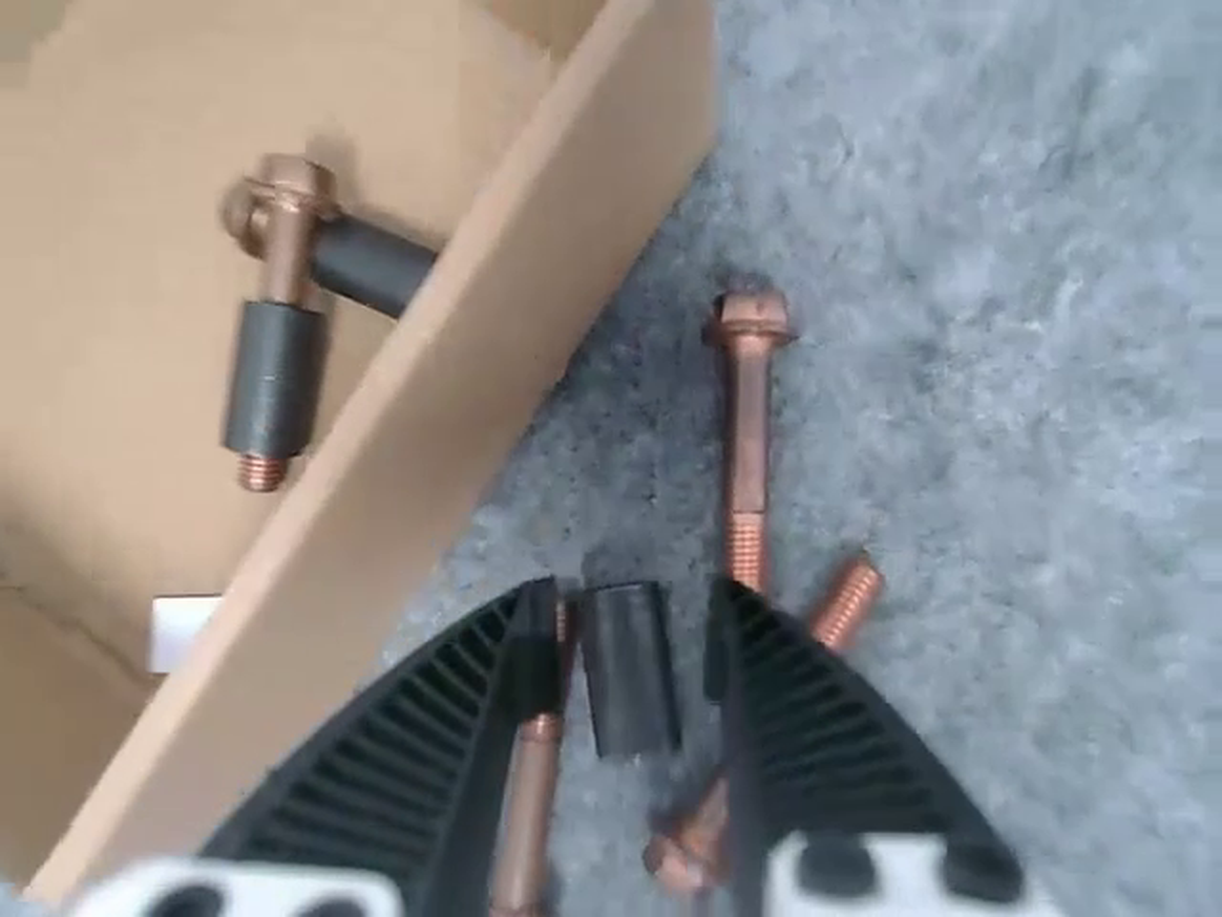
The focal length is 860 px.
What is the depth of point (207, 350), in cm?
22.2
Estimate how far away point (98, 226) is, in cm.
23.5
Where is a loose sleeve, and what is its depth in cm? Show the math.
Pixel: (627, 669)
Endpoints: (618, 583), (639, 755)
Size in the image = √((639 − 618)² + (755 − 583)²) = 173 px
Real size ≈ 3.4 cm
Depth = focal length × real size / size in the image = 860 × 3.4 / 173 = 16.9 cm
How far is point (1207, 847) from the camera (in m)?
0.16
